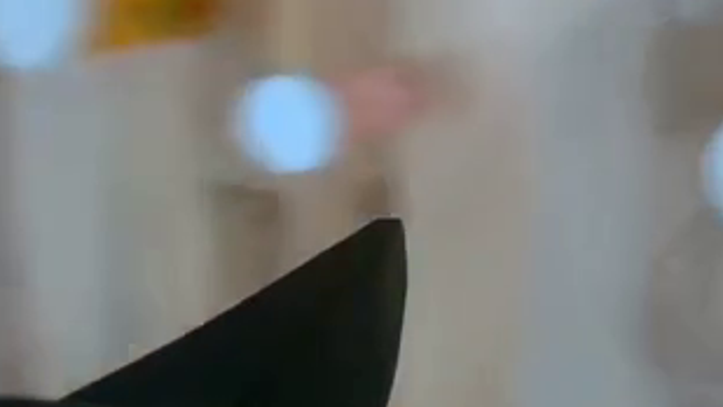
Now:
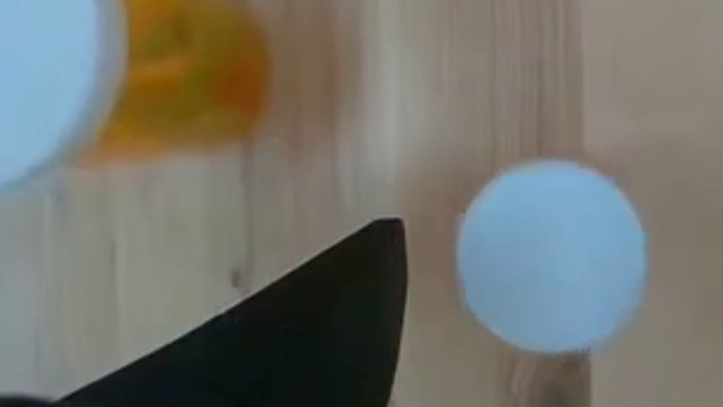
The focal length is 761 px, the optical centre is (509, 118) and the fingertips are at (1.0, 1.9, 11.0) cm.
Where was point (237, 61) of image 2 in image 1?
out of view
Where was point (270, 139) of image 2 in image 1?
[227, 33]
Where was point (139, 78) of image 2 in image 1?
out of view
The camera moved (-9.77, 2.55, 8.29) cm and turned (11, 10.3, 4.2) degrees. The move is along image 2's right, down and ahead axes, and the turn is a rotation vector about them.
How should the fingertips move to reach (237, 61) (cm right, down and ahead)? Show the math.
Same point in image 1: out of view, so can't triangulate
Depth ≈ 15.6 cm
Right of the camera = (x - centre x) * depth / focal length = (237 - 509) * 15.6 / 761 = -5.6 cm
Down from the camera = (y - centre y) * depth / focal length = (61 - 118) * 15.6 / 761 = -1.2 cm
Offset = (right, down, depth) - fingertips = (-5.6, -1.2, 15.6) - (1.0, 1.9, 11.0) = (-6.6, -3.1, 4.6) cm
Would the fingertips close on that exact spot? no
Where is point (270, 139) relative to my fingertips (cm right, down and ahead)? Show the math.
Same point in image 1: (227, 33)
Lens distortion: small
Corrected for the turn = (227, 33) rotated by (-11, -10.3, -4.2) degrees = (58, 207)
Disparity in x = 58 - 270 = -212 px
Pixels from centre = 58 - 509 = -451 px
Depth = (focal length * move right - pixels from centre * move ahead) / disparity = (761 * (-9.77) - (-451) * 8.29) / (-212) = (-7434.97 - (-3738.79)) / (-212) = -3696.18 / (-212) = 17.4 cm
Right of the camera = (x - centre x) * depth / focal length = (270 - 509) * 17.4 / 761 = -5.5 cm
Down from the camera = (y - centre y) * depth / focal length = (139 - 118) * 17.4 / 761 = 0.5 cm
Offset = (right, down, depth) - fingertips = (-5.5, 0.5, 17.4) - (1.0, 1.9, 11.0) = (-6.5, -1.4, 6.4) cm
Would the fingertips close on that exact spot? no
